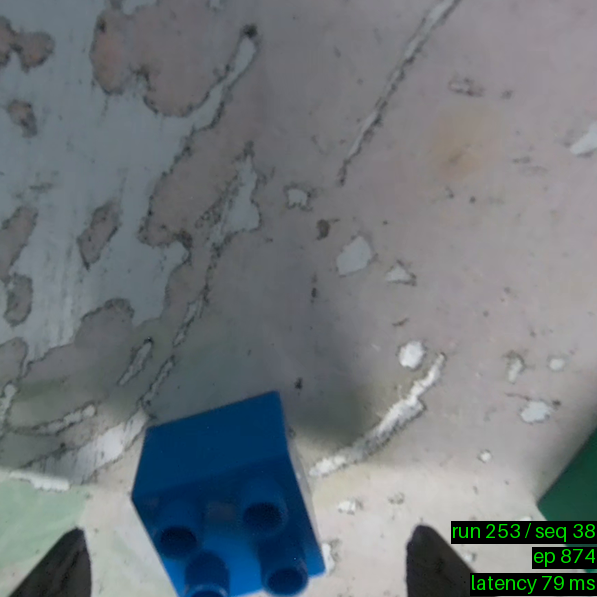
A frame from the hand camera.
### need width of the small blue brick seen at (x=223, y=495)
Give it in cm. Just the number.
3.0

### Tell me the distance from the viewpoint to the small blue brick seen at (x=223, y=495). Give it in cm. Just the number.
8.7

